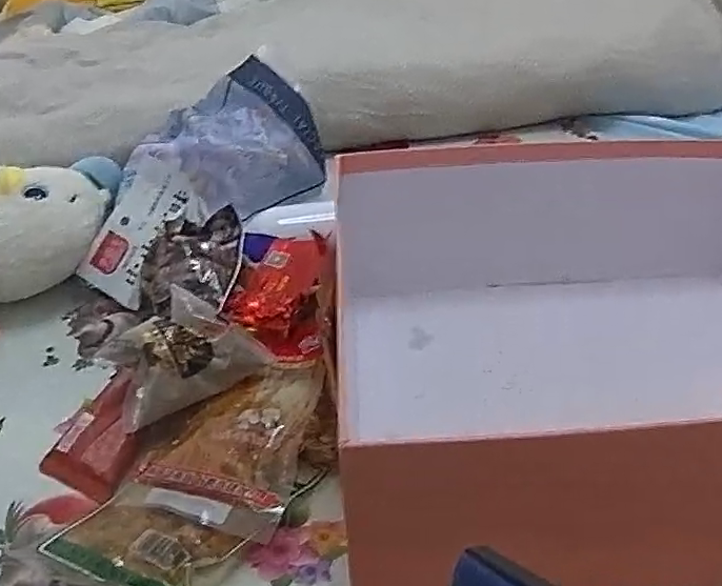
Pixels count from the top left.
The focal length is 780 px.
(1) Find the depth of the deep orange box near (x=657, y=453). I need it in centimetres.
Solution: It's roughly 29.2 centimetres from the lens.
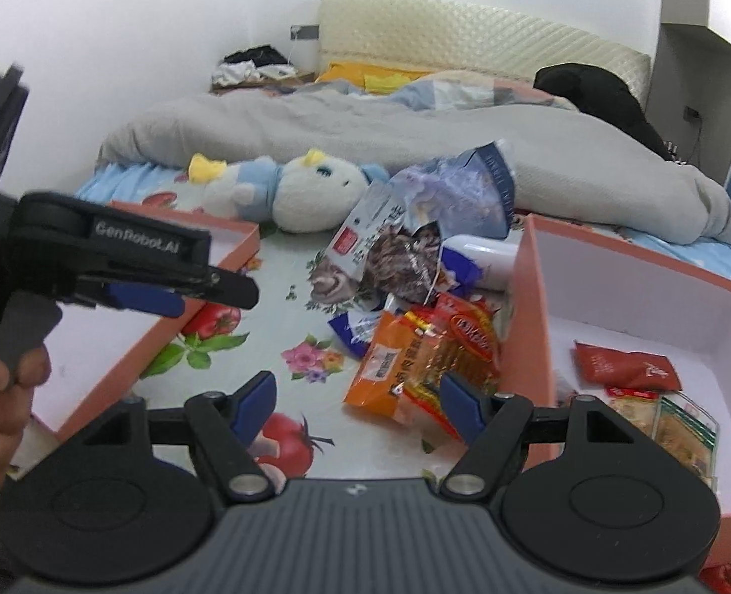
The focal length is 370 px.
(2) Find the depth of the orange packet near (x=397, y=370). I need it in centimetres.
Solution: It's roughly 29.5 centimetres from the lens.
